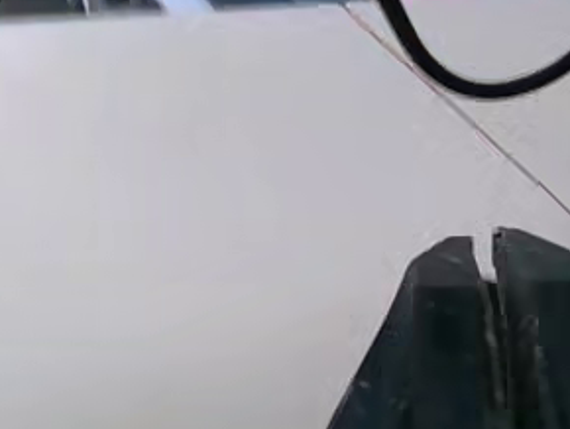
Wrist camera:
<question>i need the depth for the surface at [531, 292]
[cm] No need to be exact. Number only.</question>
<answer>7</answer>
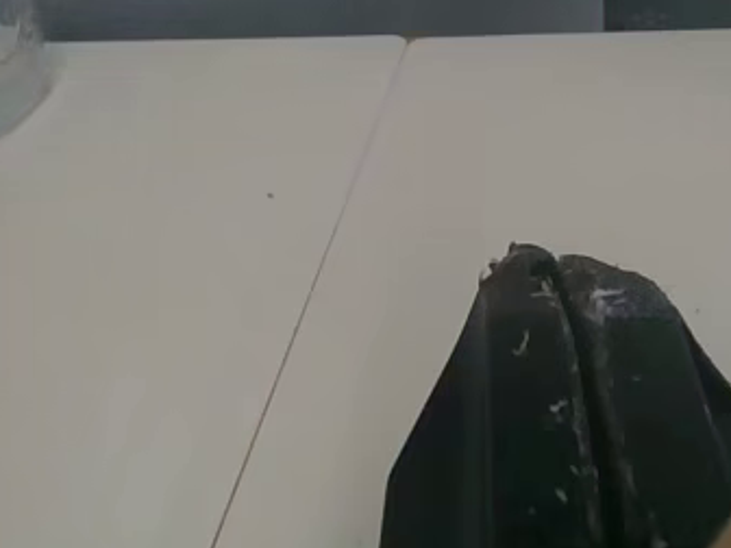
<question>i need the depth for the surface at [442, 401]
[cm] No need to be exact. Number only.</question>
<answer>7</answer>
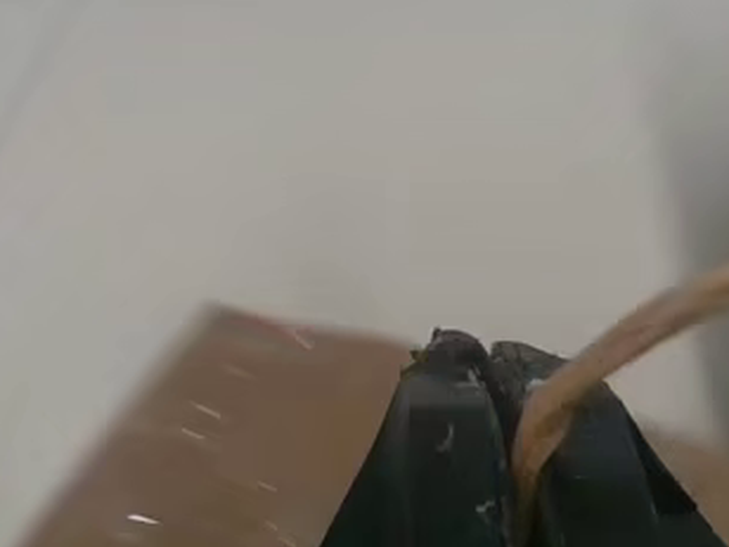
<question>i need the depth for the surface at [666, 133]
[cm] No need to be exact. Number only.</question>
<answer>34</answer>
